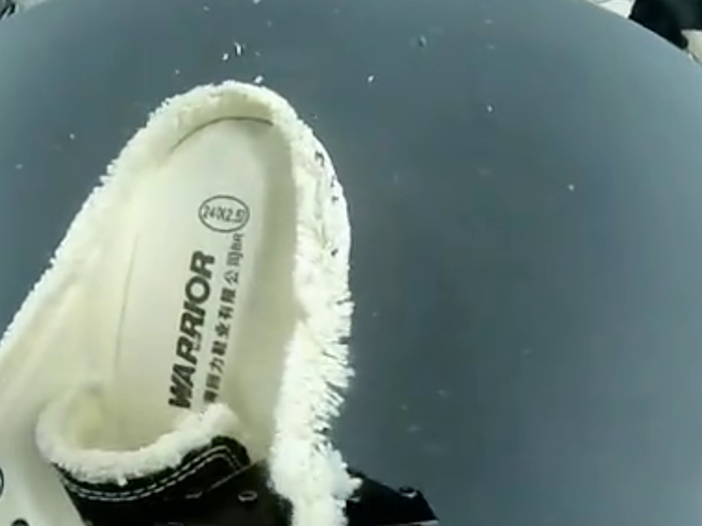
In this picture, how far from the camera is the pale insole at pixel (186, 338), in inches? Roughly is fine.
Depth: 4 inches.
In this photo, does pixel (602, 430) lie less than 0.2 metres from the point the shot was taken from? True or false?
true
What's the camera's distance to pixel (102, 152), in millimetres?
About 154 millimetres.
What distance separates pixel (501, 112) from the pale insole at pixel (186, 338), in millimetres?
Straight line: 151 millimetres.
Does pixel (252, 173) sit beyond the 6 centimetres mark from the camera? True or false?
true
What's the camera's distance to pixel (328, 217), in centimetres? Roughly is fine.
Maybe 9 centimetres.
